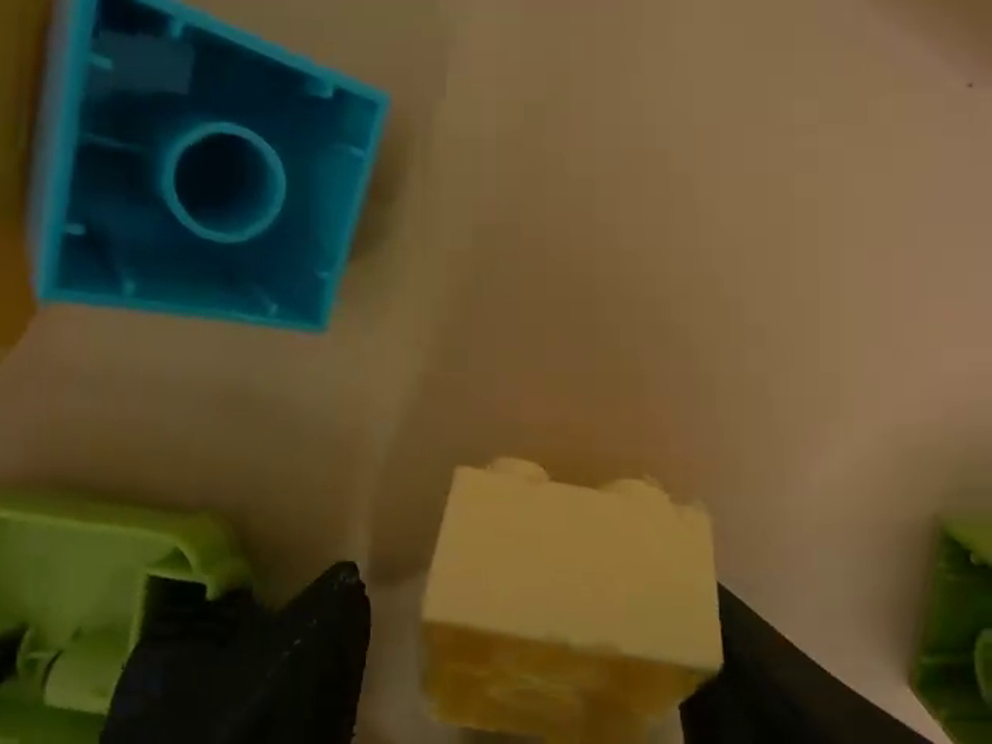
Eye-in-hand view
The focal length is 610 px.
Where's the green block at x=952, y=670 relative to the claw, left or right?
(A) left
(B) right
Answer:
(B) right
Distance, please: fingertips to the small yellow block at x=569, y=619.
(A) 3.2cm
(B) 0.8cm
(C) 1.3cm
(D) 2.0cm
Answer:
(A) 3.2cm
